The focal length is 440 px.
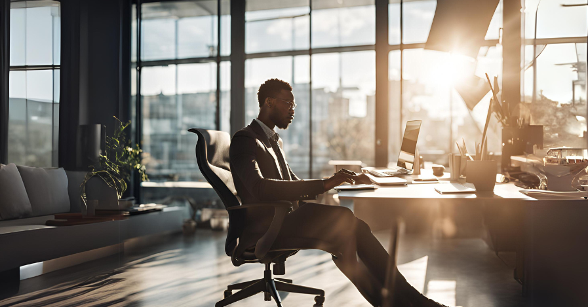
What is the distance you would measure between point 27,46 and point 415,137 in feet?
8.61

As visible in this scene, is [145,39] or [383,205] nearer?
[383,205]

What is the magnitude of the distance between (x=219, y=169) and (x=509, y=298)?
221 centimetres

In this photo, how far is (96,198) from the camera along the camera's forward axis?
4601 millimetres

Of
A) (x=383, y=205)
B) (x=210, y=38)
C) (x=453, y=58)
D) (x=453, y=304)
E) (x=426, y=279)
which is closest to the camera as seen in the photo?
(x=383, y=205)

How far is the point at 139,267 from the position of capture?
170 inches

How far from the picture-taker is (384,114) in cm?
664

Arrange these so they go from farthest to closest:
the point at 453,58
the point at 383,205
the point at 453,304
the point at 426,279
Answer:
1. the point at 453,58
2. the point at 426,279
3. the point at 453,304
4. the point at 383,205

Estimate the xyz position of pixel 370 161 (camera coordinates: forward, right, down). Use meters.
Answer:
(6.82, 1.20, 0.12)

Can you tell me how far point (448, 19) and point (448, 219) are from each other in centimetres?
278

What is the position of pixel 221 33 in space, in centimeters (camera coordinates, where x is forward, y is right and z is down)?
(738, -118, -198)

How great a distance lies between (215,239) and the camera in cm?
566

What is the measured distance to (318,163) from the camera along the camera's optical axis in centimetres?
712

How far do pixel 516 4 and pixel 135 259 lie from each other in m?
5.63

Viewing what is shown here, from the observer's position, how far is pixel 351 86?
22.7 ft

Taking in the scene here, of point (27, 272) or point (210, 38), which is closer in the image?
point (27, 272)

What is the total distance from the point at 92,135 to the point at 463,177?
3.02 meters

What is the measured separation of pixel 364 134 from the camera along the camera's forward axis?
6.87 metres

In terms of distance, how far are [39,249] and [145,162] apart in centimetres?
365

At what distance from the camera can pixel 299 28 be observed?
7134 mm

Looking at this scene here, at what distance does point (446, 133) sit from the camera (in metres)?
6.41

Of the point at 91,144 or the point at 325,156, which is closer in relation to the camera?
the point at 91,144

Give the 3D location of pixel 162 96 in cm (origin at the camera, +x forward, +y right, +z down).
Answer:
(768, -223, -97)
